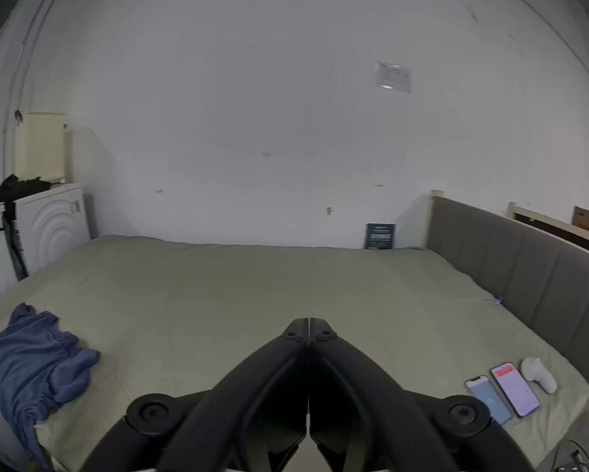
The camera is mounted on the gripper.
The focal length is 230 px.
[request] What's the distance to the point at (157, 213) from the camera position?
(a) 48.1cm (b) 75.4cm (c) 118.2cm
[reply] (c) 118.2cm
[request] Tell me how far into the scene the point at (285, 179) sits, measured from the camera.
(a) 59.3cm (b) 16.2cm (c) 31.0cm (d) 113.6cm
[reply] (d) 113.6cm
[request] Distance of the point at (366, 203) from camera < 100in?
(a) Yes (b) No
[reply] (a) Yes
